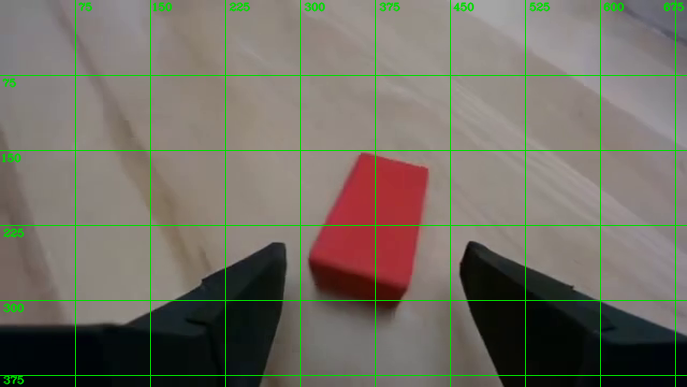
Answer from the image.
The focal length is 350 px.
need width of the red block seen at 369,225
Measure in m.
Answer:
0.030 metres
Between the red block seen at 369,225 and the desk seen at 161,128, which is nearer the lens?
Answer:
the red block
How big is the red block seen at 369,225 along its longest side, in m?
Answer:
0.053 metres
